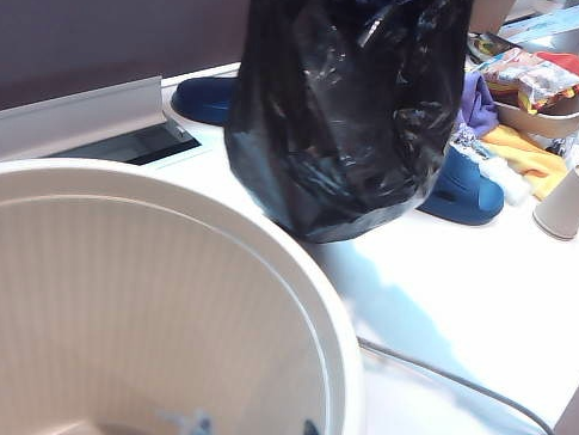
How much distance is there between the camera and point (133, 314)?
37.1 cm

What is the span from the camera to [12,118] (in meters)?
0.66

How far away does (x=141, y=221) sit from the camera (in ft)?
1.08

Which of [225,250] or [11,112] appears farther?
[11,112]

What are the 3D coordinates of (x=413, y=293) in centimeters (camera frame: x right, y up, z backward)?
(15.7, -9.6, -67.7)

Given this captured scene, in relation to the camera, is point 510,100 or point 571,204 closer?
point 571,204

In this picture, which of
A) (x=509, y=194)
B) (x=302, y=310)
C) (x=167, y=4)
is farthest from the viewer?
(x=509, y=194)

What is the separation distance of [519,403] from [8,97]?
69.4 cm

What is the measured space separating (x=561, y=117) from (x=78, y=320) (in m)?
0.86

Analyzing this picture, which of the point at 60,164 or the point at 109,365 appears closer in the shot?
the point at 60,164

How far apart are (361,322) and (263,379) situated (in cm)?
30.9

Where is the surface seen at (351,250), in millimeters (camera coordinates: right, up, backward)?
(82, -43, -708)

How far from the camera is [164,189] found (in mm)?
320

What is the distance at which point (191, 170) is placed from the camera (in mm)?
747

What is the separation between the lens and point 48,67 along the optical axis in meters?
0.68

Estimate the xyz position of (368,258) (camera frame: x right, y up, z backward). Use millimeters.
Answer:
(103, -54, -704)

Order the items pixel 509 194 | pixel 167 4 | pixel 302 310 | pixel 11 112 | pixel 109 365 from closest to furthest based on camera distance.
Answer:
pixel 302 310
pixel 109 365
pixel 11 112
pixel 167 4
pixel 509 194

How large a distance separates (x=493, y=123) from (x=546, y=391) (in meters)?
0.54

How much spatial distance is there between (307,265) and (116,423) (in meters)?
0.25

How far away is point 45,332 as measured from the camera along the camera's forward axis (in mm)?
365

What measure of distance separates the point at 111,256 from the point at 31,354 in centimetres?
9.7

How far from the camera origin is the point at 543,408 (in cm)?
59.6

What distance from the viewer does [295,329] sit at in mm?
298
